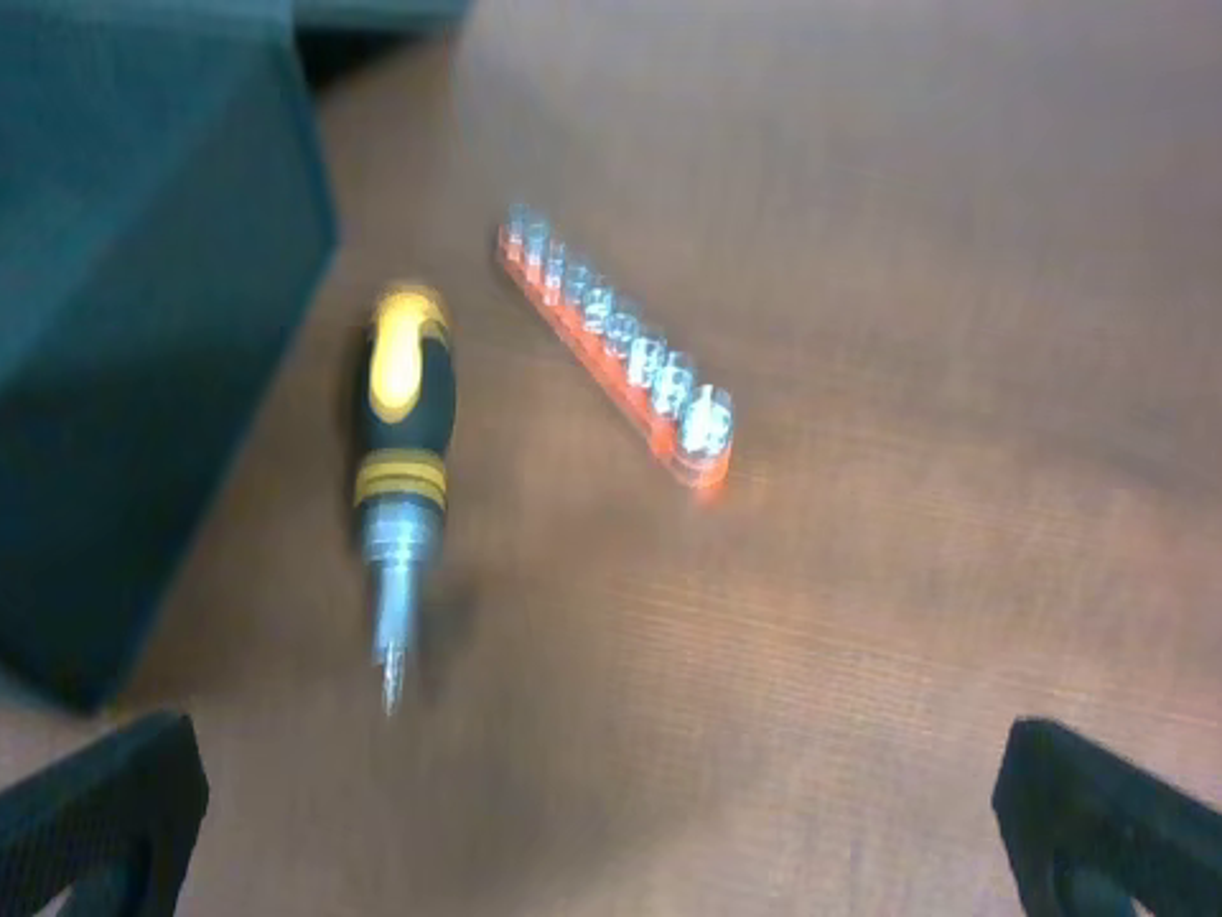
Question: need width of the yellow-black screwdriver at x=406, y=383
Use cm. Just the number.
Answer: 2

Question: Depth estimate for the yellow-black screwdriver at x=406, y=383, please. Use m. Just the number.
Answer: 0.23

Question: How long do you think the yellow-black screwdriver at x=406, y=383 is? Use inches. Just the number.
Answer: 5

